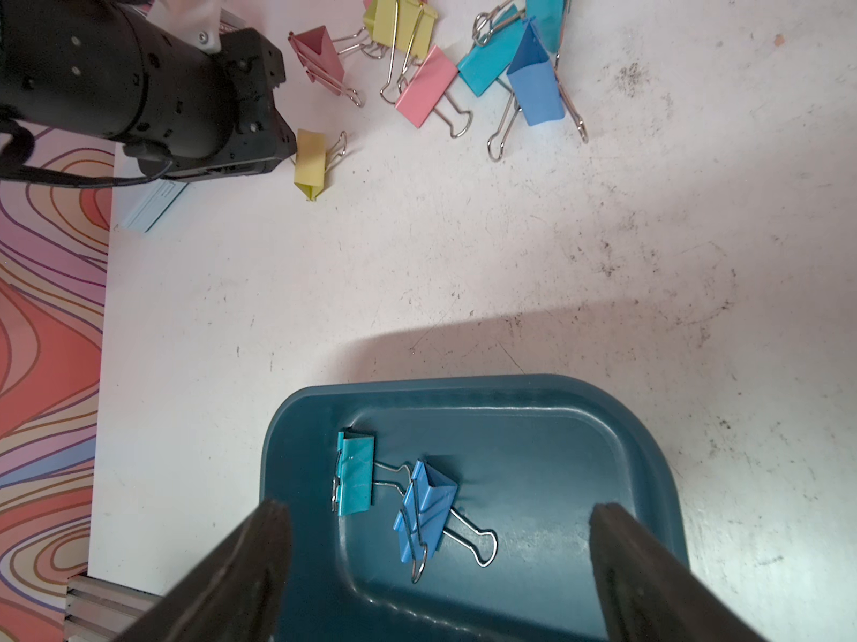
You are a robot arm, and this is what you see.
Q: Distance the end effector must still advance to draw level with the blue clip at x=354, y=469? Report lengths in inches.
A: Approximately 5.1in.
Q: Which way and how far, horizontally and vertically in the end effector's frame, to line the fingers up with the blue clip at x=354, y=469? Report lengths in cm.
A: Go 7.1cm left and 12.4cm down.
